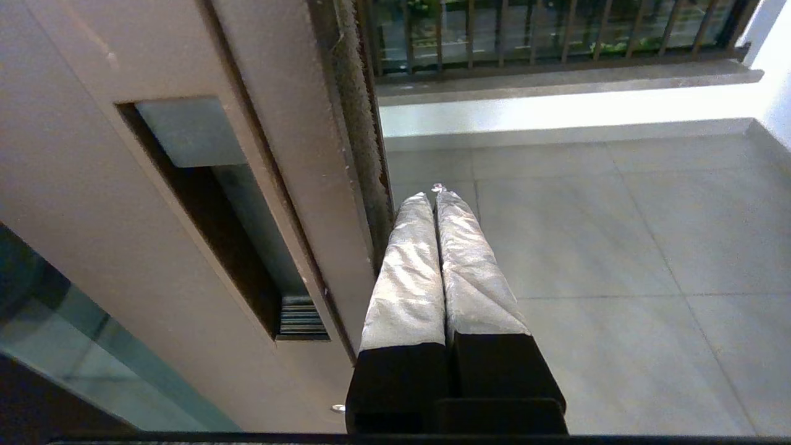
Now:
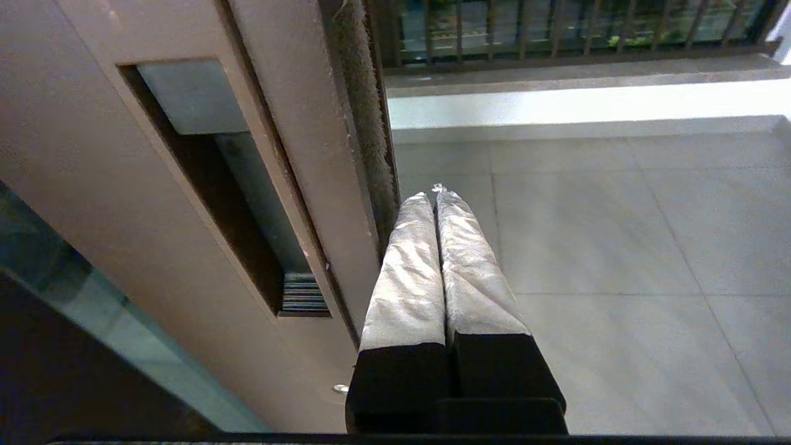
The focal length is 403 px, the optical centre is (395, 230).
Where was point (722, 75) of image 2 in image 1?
[695, 79]
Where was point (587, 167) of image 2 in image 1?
[569, 172]
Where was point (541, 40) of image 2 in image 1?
[520, 47]
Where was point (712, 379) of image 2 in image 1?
[693, 378]
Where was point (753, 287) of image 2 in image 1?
[730, 286]
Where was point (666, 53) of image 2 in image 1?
[641, 59]
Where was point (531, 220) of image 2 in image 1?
[514, 226]
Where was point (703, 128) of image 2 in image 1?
[679, 132]
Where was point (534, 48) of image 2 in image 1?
[513, 56]
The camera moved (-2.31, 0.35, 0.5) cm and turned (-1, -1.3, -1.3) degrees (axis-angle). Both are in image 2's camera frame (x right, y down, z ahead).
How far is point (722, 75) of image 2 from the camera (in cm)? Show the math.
Match in image 1: (695, 79)
Lens distortion: small
With the camera's turn undone = (695, 79) rotated by (1, 1.3, 1.3) degrees = (715, 75)
Disparity in x = 715 - 722 = -7 px, too small to triangulate
Depth by eye ≈ 158.4 cm
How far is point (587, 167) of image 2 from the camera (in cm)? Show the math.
Match in image 1: (569, 172)
Lens distortion: small
With the camera's turn undone = (569, 172) rotated by (1, 1.3, 1.3) degrees = (582, 168)
Disparity in x = 582 - 587 = -5 px, too small to triangulate
Depth by eye ≈ 158.9 cm
